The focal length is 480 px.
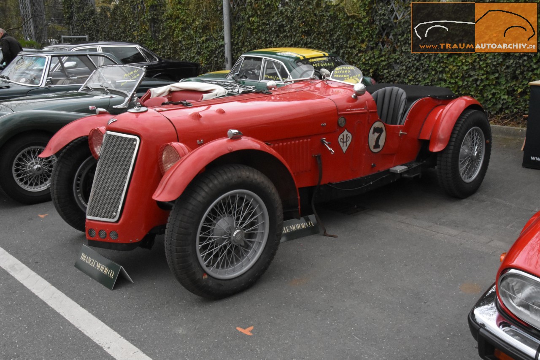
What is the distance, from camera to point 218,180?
3277 mm

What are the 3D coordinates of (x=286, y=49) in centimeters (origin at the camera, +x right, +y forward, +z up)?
(30, 888, 239)

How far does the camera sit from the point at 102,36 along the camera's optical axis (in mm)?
18234

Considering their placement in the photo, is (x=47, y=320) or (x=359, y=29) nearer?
(x=47, y=320)

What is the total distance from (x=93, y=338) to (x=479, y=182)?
4313mm

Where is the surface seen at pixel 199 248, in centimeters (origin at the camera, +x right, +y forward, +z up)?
(-48, 331, -47)

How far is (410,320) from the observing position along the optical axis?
10.3 ft

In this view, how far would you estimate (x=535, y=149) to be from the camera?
6160 millimetres

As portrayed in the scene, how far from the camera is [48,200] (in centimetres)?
582

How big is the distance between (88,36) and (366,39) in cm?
1310

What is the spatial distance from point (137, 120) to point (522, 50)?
6.54m

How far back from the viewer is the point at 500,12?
790cm

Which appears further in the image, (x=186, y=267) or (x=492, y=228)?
(x=492, y=228)

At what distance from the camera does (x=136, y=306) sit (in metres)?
3.40

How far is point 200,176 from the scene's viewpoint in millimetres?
3299

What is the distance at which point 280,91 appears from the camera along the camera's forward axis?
4703 millimetres

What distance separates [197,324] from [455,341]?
5.30ft

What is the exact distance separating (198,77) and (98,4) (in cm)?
1547

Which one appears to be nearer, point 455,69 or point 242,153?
point 242,153

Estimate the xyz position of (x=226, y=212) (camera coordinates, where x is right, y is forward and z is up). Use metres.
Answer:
(-0.31, 3.47, -0.23)

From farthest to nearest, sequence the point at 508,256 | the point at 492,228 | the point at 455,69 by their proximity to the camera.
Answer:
the point at 455,69
the point at 492,228
the point at 508,256

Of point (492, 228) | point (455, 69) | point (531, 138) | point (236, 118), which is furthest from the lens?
point (455, 69)

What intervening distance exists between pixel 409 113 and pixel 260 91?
155cm
